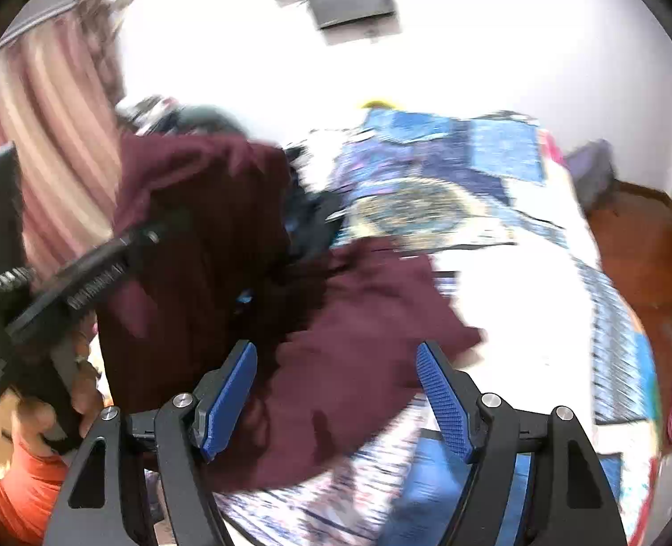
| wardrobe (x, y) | can't see any wardrobe |
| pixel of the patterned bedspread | x=497, y=230 |
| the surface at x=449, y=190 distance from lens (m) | 0.39 |
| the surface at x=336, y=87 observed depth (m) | 1.22 |
